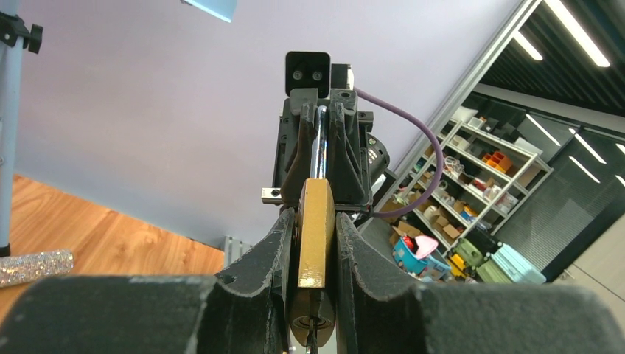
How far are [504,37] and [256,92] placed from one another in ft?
1.95

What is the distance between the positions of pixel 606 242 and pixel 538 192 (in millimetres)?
918

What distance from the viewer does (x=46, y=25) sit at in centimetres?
56.0

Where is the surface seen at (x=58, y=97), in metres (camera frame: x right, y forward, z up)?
(-0.505, 0.612, 0.160)

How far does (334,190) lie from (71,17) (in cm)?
65.6

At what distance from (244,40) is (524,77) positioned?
494.3cm

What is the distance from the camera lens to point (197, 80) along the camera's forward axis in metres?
0.65

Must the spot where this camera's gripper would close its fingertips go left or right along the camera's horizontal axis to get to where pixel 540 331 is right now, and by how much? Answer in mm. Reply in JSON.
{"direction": "right", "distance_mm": 24}

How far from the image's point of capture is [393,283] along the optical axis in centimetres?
7.2

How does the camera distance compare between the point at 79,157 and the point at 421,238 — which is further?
the point at 421,238

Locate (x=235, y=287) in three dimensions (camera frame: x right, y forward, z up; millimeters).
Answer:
(-18, 68, -23)

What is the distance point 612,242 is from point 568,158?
1.18 meters

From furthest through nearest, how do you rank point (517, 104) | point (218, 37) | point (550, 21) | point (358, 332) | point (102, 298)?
1. point (517, 104)
2. point (550, 21)
3. point (218, 37)
4. point (358, 332)
5. point (102, 298)

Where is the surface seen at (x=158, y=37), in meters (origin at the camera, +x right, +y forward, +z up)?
(-0.306, 0.603, 0.273)

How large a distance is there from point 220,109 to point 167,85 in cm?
11.1

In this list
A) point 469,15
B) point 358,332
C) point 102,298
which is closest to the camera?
point 102,298

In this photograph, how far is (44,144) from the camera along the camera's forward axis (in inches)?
25.22

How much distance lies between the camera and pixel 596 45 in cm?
284.5

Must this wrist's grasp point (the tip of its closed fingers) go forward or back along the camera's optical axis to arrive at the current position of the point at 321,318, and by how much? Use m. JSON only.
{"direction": "back", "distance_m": 0.046}

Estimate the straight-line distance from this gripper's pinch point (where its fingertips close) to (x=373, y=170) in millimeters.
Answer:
188

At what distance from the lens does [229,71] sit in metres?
0.66

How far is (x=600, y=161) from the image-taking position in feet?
12.33

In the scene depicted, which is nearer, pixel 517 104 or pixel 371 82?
pixel 371 82

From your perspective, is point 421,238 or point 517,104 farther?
point 517,104

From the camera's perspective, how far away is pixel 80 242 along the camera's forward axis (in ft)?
1.82

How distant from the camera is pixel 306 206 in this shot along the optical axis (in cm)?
11.9

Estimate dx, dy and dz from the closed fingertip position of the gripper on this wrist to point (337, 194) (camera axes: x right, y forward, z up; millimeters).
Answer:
(13, 43, 9)
